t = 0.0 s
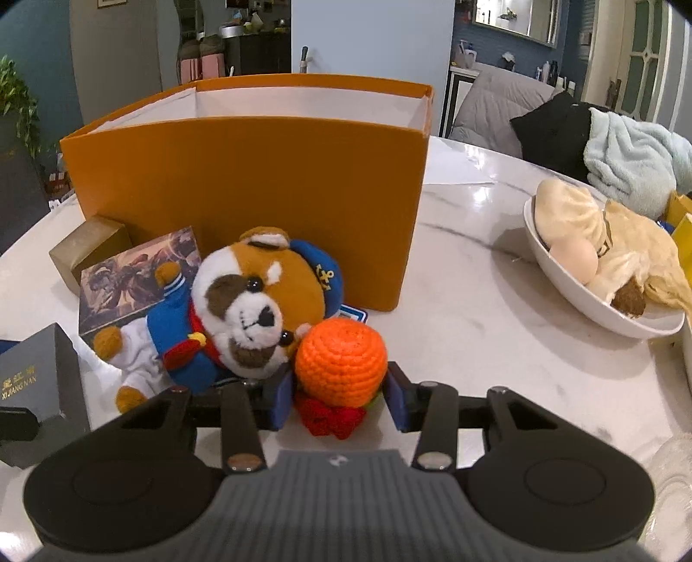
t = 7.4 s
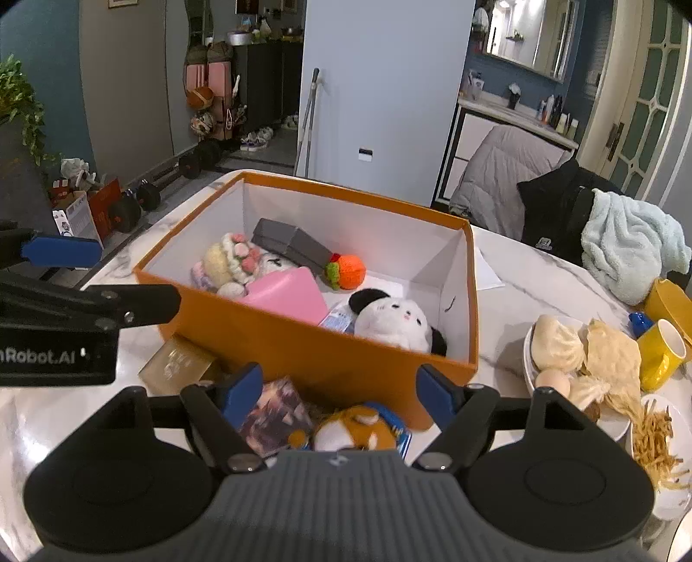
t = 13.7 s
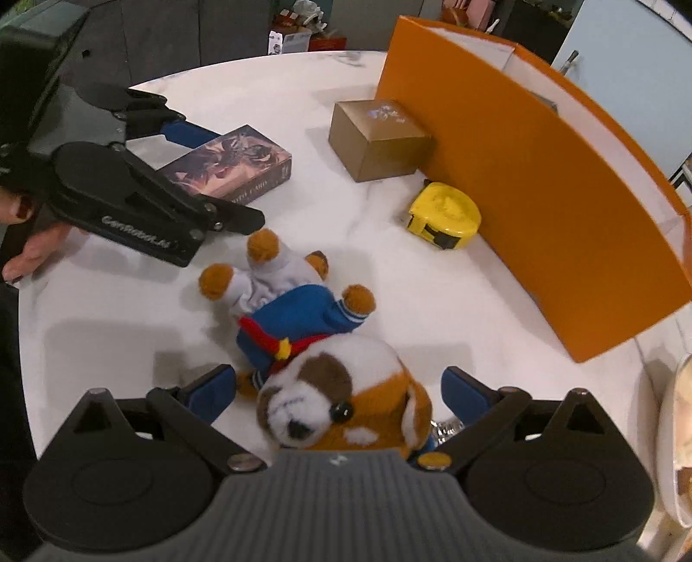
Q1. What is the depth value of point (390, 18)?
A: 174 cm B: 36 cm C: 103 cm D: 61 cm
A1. A: 174 cm

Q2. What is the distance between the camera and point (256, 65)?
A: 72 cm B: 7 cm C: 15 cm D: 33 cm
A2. D: 33 cm

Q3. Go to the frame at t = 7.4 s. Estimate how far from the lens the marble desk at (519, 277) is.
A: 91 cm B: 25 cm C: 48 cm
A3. C: 48 cm

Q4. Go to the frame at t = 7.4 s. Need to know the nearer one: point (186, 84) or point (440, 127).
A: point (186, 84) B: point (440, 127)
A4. B: point (440, 127)

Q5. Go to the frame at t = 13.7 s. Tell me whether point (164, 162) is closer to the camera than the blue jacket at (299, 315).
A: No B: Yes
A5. A: No

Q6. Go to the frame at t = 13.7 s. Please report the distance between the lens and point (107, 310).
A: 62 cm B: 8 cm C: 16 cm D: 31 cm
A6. C: 16 cm

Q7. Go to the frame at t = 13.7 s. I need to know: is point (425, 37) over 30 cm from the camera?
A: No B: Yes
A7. A: No

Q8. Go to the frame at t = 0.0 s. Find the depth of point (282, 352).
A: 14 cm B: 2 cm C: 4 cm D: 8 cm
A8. A: 14 cm

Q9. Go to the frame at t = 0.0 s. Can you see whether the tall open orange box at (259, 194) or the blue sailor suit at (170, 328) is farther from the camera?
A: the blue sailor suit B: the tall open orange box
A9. B: the tall open orange box

